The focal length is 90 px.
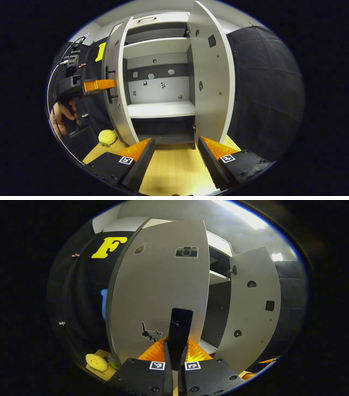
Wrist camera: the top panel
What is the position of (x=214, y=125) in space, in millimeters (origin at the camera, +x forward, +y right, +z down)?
(220, 112, 81)

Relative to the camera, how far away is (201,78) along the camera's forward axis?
0.302m

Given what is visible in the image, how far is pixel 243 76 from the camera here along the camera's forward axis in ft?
2.114

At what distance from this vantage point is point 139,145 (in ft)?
0.365

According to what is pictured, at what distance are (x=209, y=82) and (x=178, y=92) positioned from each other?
433 mm

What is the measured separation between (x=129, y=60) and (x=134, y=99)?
1.250 ft

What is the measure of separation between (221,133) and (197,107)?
0.711 ft

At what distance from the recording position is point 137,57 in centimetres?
58.3

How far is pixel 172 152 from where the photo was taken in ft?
1.621

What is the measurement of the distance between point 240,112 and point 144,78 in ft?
3.283

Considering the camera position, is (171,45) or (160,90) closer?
(171,45)

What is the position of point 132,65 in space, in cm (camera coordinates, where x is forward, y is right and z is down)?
(59.8, -34.7, -32.3)

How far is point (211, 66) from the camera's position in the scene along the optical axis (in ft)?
0.683

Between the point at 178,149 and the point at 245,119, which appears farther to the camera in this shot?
the point at 245,119

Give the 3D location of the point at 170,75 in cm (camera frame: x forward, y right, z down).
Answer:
(62.9, -3.5, -21.4)

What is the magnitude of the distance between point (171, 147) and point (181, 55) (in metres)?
0.786

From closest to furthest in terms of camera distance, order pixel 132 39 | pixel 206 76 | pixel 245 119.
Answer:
pixel 206 76 < pixel 132 39 < pixel 245 119

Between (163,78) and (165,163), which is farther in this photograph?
(163,78)

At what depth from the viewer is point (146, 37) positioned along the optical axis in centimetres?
52.4

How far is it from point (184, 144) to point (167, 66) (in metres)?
0.682

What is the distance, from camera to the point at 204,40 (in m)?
0.197

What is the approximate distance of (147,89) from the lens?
0.654 meters

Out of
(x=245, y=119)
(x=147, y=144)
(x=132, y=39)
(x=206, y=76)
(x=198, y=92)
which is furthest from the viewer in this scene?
(x=245, y=119)
